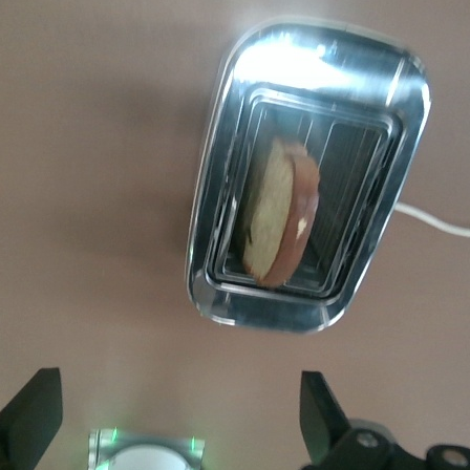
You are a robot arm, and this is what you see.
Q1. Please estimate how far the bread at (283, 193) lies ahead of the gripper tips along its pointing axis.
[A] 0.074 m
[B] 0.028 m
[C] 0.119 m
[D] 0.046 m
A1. C

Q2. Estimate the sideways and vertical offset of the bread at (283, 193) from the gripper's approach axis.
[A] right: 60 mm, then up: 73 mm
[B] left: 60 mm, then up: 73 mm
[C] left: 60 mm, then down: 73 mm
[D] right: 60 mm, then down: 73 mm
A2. A

